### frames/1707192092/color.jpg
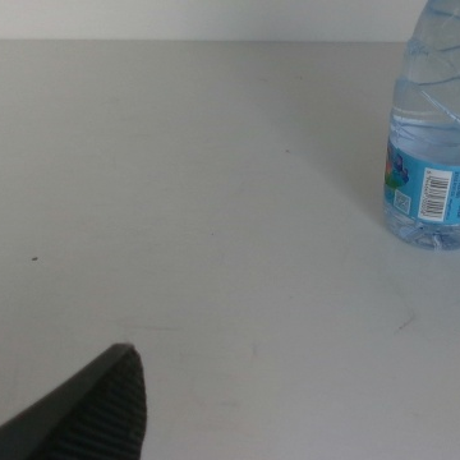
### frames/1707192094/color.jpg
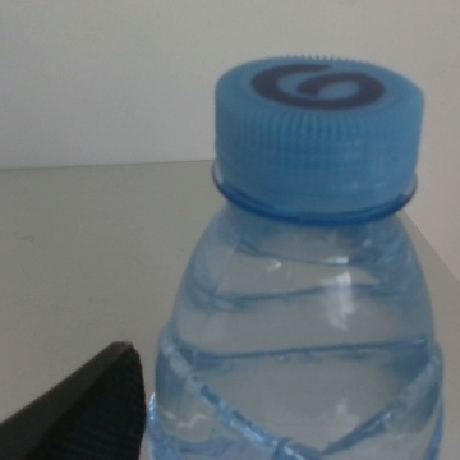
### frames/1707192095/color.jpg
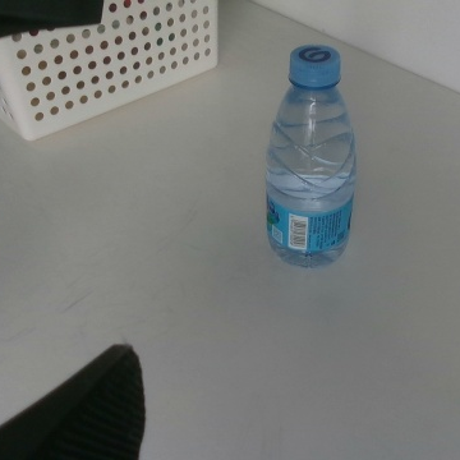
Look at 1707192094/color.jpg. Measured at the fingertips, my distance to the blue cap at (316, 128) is 298 millimeters.
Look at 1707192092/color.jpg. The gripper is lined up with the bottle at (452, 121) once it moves 75 millimeters to the right and 20 millimeters up.
